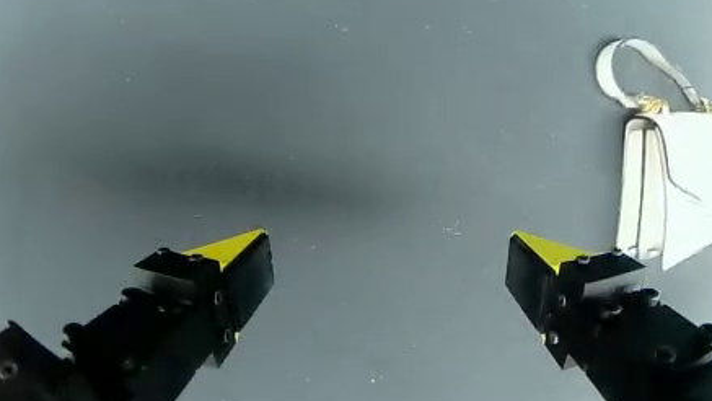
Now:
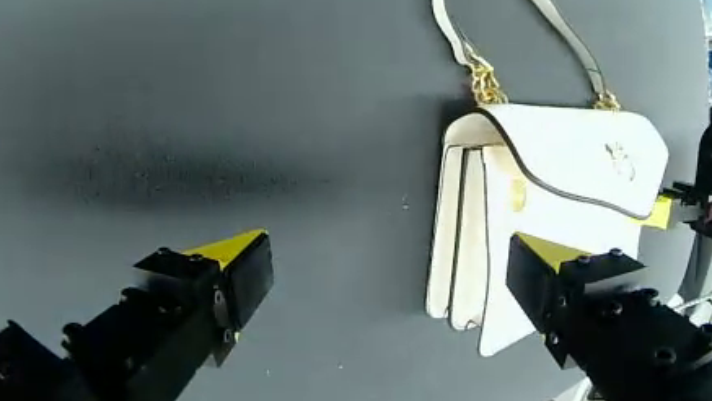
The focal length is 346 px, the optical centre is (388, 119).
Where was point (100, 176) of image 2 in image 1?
[164, 180]
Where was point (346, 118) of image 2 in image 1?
[399, 145]
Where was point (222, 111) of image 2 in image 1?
[286, 132]
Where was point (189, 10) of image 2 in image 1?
[260, 39]
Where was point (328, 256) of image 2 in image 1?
[373, 273]
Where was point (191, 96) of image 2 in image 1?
[258, 116]
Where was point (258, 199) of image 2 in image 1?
[313, 214]
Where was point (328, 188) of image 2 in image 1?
[378, 209]
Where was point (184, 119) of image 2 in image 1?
[250, 136]
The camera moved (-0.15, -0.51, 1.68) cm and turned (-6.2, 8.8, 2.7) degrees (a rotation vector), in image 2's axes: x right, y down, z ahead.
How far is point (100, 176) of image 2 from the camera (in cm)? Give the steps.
Match in image 1: (164, 180)
Lens distortion: too large to triangulate
Estimated depth ≈ 13.1 cm
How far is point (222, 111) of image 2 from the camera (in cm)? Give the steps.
Match in image 1: (286, 132)
Lens distortion: too large to triangulate
Estimated depth ≈ 16.0 cm
